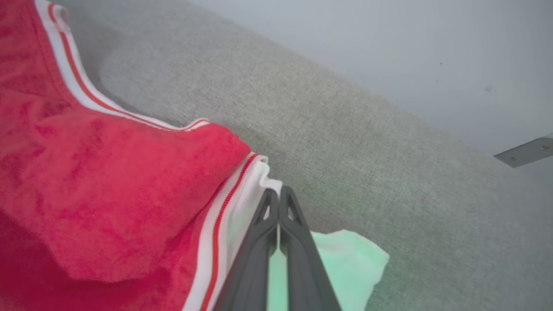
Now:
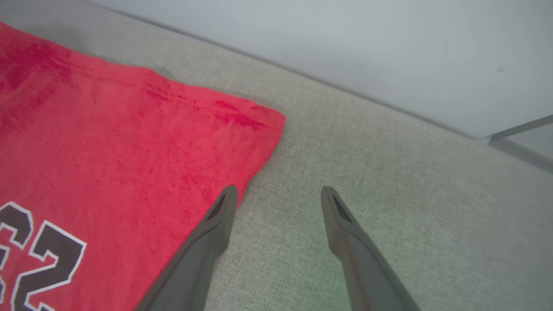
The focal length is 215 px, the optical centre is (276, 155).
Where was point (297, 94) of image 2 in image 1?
[308, 64]
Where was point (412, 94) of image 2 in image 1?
[407, 112]
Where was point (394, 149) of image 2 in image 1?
[393, 122]
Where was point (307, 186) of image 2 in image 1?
[307, 135]
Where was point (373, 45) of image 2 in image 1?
[377, 54]
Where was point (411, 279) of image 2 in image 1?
[407, 242]
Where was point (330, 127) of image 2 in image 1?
[335, 94]
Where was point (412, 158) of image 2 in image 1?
[410, 132]
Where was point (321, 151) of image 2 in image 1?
[325, 110]
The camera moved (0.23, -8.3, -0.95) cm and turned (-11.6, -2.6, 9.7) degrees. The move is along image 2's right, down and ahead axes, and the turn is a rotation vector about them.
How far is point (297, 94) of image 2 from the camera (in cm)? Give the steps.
Same point in image 1: (308, 64)
Lens distortion: small
Corrected for the turn = (308, 64) rotated by (11.6, 2.6, -9.7) degrees = (301, 1)
Parallax in y = 1 - 94 = -93 px
Pixels from centre = 1 - 155 = -154 px
Depth = (focal length * move down - pixels from centre * move ahead) / parallax = (215 * (-8.3) - (-154) * (-0.95)) / (-93) = (-1784.5 - 146.3) / (-93) = -1930.8 / (-93) = 20.8 cm
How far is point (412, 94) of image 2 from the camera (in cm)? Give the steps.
Same point in image 1: (407, 112)
Lens distortion: small
Corrected for the turn = (407, 112) rotated by (11.6, 2.6, -9.7) degrees = (418, 37)
Parallax in y = 37 - 94 = -57 px
Pixels from centre = 37 - 155 = -118 px
Depth = (focal length * move down - pixels from centre * move ahead) / parallax = (215 * (-8.3) - (-118) * (-0.95)) / (-57) = (-1784.5 - 112.1) / (-57) = -1896.6 / (-57) = 33.3 cm
